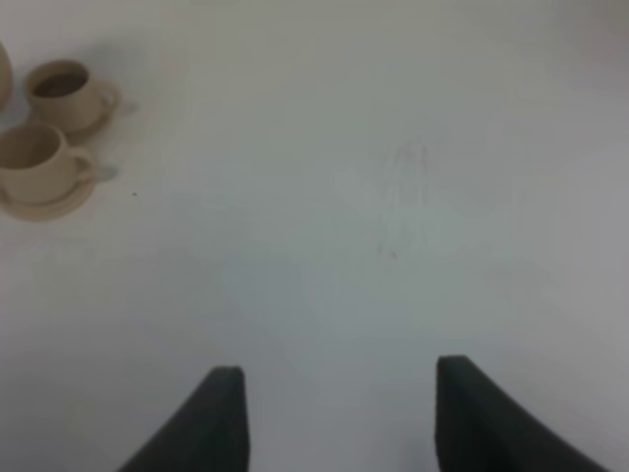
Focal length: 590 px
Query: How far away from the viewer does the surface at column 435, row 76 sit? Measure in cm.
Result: 53.6 cm.
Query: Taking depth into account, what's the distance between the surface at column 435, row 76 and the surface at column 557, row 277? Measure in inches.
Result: 9.0 in.
